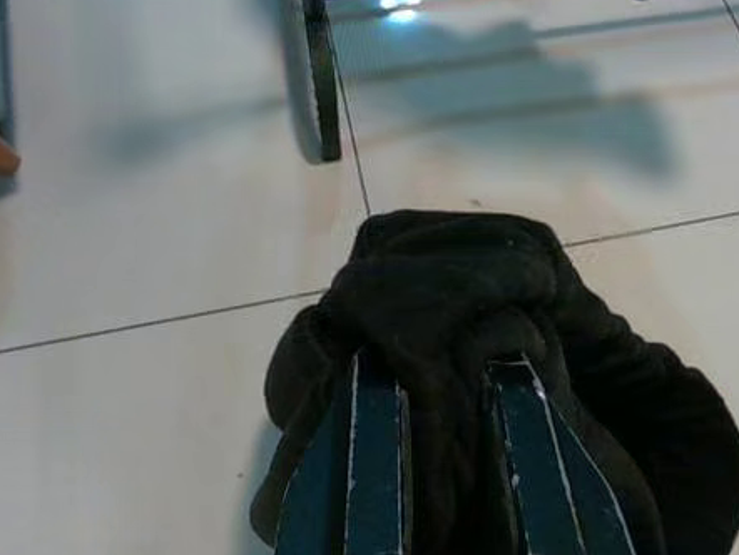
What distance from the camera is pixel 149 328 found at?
827 millimetres

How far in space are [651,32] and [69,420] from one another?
0.928m

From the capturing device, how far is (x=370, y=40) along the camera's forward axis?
0.964 metres

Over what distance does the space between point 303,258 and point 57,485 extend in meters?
0.377

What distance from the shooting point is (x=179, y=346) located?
2.682 ft

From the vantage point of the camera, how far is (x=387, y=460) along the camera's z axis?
0.075m

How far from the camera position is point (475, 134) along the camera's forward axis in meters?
0.904

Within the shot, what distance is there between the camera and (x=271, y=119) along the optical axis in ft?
3.027

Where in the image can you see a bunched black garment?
(519,346)

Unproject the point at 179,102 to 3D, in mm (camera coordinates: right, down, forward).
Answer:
(-262, -242, 936)

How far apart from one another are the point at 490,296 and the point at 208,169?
0.845 meters

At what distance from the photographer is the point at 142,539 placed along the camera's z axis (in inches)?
29.21

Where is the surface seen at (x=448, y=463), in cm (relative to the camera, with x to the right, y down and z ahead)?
(1.0, 2.3, 8.4)

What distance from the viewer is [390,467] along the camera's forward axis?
0.075 metres

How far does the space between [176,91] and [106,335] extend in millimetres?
352
